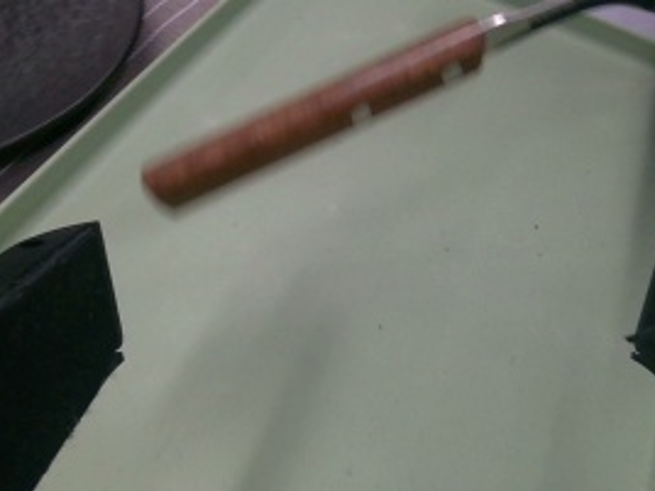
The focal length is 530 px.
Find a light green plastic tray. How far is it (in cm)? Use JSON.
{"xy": [380, 418], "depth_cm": 18.8}
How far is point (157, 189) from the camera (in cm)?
14.1
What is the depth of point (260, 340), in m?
0.196
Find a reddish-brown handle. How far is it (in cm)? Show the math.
Location: (441, 57)
Endpoints: (151, 192), (484, 37)
Size in the image = sqrt((484 - 151)^2 + (192 - 37)^2) = 367 px
Real size ≈ 9.8 cm
Depth = focal length * real size / size in the image = 530 * 9.8 / 367 = 14.2 cm
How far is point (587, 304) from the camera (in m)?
0.226
